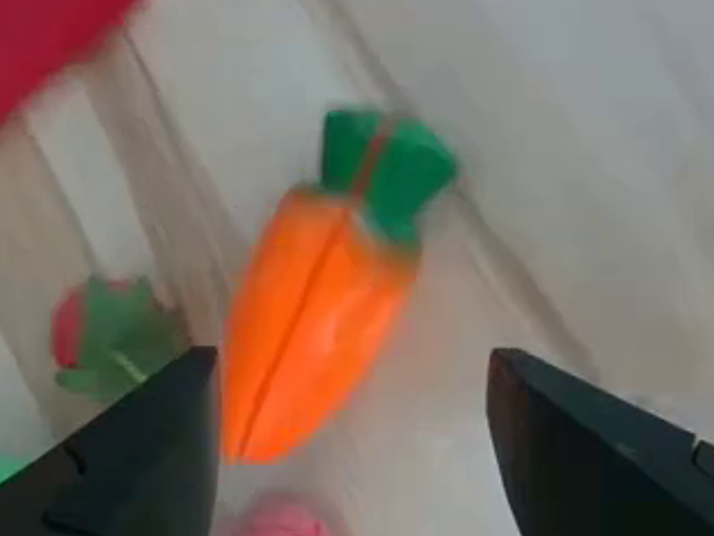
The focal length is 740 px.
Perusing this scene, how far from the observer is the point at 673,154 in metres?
0.178

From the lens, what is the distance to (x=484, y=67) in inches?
7.51

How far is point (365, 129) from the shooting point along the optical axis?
0.162m

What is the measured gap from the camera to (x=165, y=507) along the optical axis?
7.2cm

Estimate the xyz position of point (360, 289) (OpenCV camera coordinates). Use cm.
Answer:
(0.0, 0.5, 15.8)

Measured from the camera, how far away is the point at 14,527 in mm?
55

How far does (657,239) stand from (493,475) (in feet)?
0.228

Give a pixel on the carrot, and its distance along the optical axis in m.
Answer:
(312,319), 0.159 m

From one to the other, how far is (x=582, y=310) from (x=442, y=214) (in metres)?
0.041

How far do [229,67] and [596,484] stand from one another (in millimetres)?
171

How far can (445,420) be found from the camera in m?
0.193

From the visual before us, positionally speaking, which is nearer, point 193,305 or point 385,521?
point 385,521

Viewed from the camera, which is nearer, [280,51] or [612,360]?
[612,360]

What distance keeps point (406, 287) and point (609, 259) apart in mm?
52

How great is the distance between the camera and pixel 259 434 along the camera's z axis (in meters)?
0.170

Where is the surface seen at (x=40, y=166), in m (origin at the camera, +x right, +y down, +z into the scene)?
(-0.103, -0.033, 0.234)

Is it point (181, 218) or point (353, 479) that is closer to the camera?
point (353, 479)

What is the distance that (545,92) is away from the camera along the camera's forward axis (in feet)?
0.612
